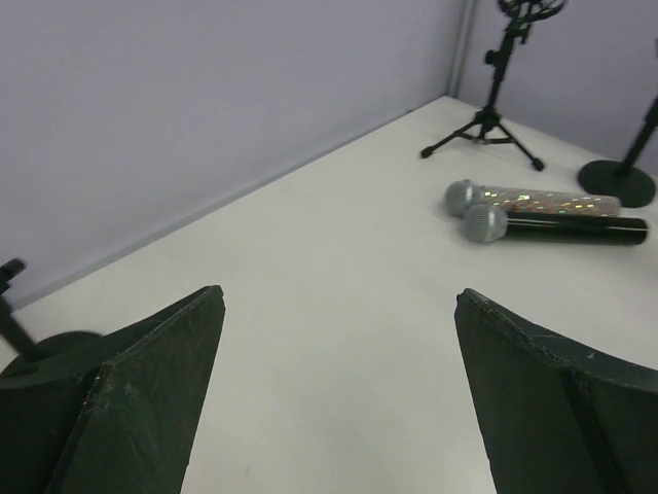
The forward offset of the microphone at pixel (x=465, y=195) from the gripper's fingertips along the tool axis is thirty-two centimetres.
From the hand's current position, the microphone at pixel (x=465, y=195) is to the right.
